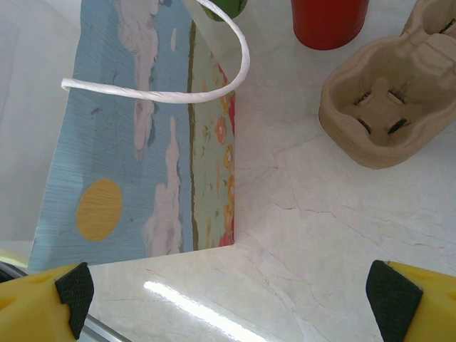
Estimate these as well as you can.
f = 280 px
From the jaws, how far left or right is the brown pulp cup carrier @ [388, 100]? Roughly is fine.
168 mm to the right
Distance between end-effector fingertips and the red cup @ [325, 24]? Roughly is fine.
334 mm
How far ahead of the fingertips, in the direction they point, is the brown pulp cup carrier @ [388, 100]? Roughly is fine.
226 mm
